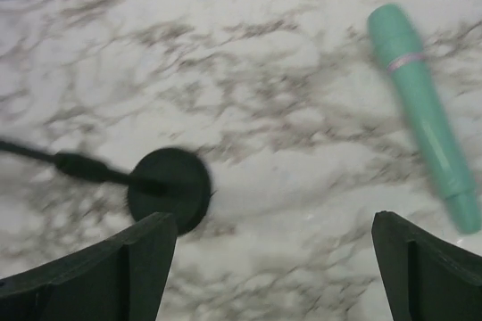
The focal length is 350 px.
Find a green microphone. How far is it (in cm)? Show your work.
Pixel: (397, 44)
Endpoints: (382, 6), (472, 232)
Span in the image = √((472 - 382)² + (232 - 6)²) = 243 px
True span ≈ 23.4 cm
Depth = focal length × true span / span in the image = 350 × 23.4 / 243 = 33.7 cm
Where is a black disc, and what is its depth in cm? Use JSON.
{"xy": [167, 164], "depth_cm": 40.7}
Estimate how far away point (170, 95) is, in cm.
45.0
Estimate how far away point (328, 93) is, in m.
0.39
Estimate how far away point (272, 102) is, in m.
0.41
